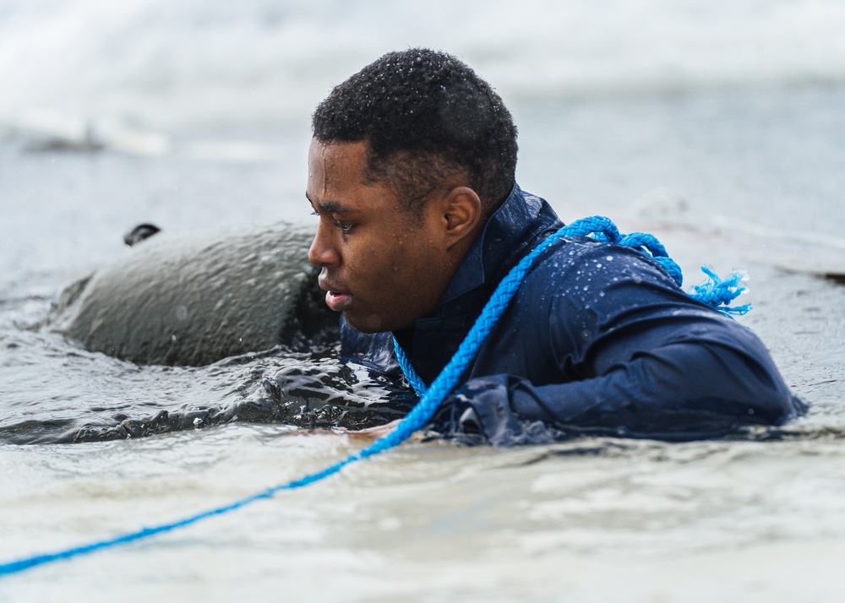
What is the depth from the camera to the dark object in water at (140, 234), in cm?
1030.5
